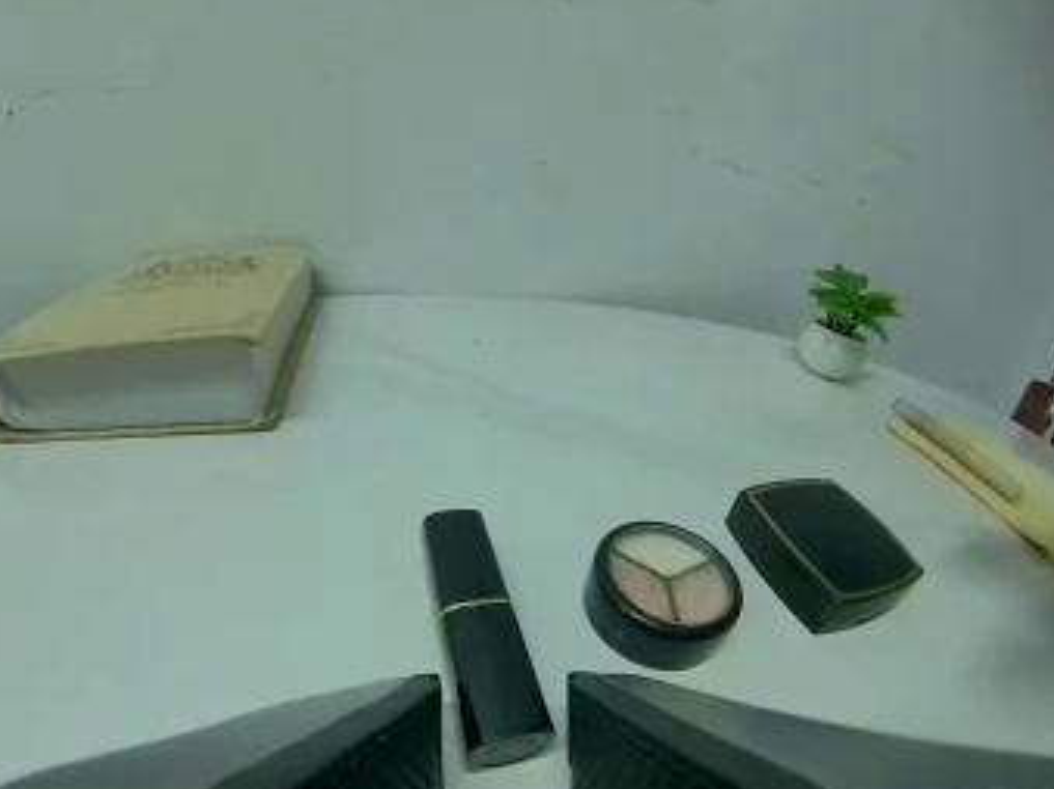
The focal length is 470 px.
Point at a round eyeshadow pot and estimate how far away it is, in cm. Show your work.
Location: (663, 597)
Edges: (592, 569), (731, 624)
Size in pixels = sqrt((731 - 592)^2 + (624 - 569)^2) = 149 px
True size ≈ 4.6 cm
Depth = focal length * true size / size in pixels = 470 * 4.6 / 149 = 14.5 cm
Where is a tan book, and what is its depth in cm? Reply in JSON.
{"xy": [188, 343], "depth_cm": 17.6}
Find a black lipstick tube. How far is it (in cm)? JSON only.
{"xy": [505, 719], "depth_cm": 9.8}
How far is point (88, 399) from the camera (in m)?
0.173
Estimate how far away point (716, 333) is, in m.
0.439
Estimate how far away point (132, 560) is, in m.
0.135
